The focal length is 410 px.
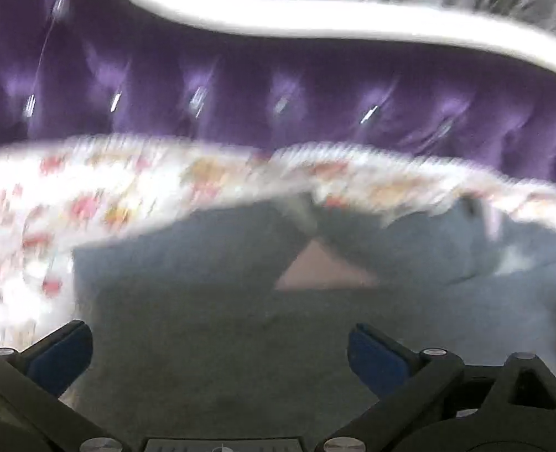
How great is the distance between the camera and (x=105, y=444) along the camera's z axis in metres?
0.058

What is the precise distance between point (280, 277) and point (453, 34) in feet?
1.189

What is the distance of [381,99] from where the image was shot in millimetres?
415

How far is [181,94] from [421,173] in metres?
0.257

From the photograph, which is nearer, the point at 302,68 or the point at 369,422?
the point at 369,422

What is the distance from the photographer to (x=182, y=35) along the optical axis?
0.388 meters

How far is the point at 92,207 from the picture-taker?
279 mm

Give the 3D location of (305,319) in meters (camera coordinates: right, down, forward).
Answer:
(0.015, 0.048, 0.210)

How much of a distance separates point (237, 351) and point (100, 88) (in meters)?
0.323

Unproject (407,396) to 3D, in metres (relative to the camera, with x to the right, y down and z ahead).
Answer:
(0.028, 0.035, 0.078)

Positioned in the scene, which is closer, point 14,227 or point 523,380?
point 523,380

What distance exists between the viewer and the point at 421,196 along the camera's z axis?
34.5 cm

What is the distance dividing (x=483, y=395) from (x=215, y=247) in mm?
190

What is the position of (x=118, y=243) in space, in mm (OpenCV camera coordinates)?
(-98, 11, 241)

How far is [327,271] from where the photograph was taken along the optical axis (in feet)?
0.810

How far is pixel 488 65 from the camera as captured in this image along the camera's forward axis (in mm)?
408

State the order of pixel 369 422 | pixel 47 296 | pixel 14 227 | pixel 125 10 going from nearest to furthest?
pixel 369 422, pixel 47 296, pixel 14 227, pixel 125 10

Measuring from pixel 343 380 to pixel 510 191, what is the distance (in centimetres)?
32.4

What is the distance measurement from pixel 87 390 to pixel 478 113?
45.9 cm

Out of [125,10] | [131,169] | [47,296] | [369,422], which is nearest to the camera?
[369,422]

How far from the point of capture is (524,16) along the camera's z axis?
0.434 meters

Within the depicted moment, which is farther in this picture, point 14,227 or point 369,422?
point 14,227

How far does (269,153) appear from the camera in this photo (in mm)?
434
